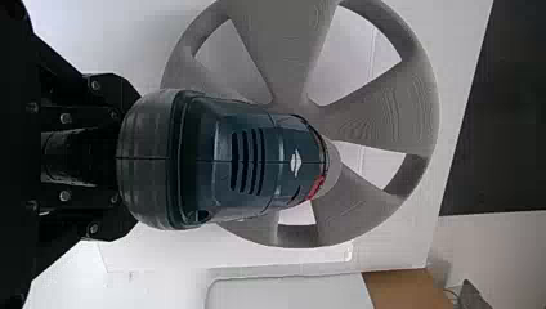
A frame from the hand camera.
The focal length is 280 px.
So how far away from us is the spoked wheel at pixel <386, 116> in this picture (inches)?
About 10.5 inches from the camera.

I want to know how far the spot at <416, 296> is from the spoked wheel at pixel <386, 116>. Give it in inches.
Roughly 47.3 inches.

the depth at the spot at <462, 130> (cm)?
It's roughly 106.0 centimeters from the lens.

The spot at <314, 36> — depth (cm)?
I'd say 24.0 centimeters.

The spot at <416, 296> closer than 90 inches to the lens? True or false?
true

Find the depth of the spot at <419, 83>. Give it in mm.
Approximately 253 millimeters.

